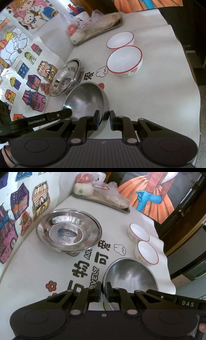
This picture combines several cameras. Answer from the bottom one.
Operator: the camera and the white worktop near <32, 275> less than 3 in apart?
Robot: nope
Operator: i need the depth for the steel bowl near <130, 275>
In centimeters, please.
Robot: Depth: 19.4 cm.
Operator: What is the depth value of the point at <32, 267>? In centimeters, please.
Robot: It's 15.7 cm away.
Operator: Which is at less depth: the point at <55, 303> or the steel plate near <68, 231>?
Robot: The point at <55, 303>.
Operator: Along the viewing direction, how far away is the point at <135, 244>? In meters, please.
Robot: About 0.320 m.
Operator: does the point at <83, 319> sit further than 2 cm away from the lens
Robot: yep
